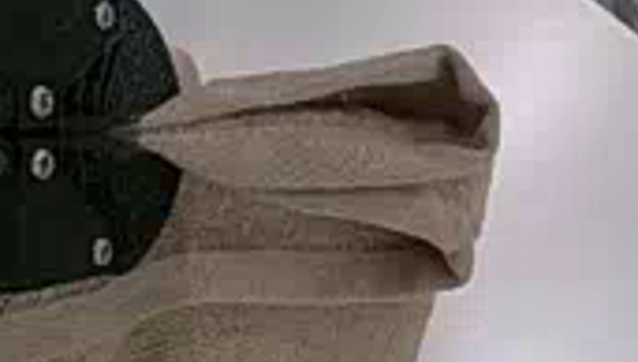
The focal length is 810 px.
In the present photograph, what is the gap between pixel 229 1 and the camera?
0.47 m

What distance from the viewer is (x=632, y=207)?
58.3 cm

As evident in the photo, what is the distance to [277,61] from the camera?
1.518ft

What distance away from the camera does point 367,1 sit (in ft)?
1.82

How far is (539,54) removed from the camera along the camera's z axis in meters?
0.65

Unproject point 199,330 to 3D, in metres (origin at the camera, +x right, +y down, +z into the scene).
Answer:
(-0.038, 0.049, 0.284)

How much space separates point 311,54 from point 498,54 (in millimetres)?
194

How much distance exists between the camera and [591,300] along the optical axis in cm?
48.2

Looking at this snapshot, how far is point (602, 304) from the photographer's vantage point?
48.6 centimetres

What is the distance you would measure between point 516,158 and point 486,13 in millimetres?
164

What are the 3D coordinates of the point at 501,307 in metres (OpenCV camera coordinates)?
(0.100, 0.069, 0.436)

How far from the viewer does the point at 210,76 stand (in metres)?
0.43

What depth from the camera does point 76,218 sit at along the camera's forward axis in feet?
0.61

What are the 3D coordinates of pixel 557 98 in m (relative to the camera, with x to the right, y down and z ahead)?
(0.190, -0.065, 0.622)
